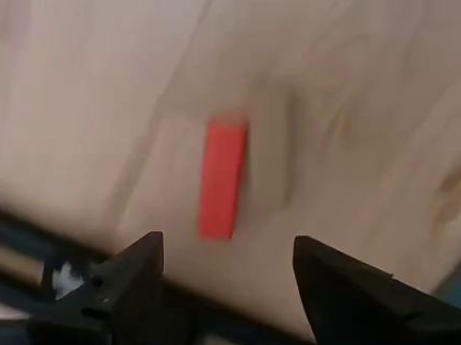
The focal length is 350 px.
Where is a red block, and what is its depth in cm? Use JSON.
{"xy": [221, 192], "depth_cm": 20.9}
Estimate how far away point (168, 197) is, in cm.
22.9
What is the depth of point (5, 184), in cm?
23.6
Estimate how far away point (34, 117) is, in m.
0.217
